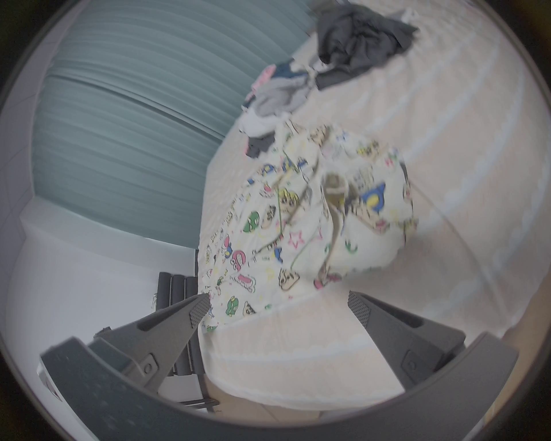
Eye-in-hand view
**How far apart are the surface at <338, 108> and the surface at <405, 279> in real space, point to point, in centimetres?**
about 31.8 cm

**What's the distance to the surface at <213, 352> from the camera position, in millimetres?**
about 304 mm

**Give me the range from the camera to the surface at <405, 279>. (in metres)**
about 0.106 m

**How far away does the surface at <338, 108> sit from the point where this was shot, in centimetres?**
about 24.6 cm

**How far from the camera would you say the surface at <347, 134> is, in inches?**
about 8.1 in

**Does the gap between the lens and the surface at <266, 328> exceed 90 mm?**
yes

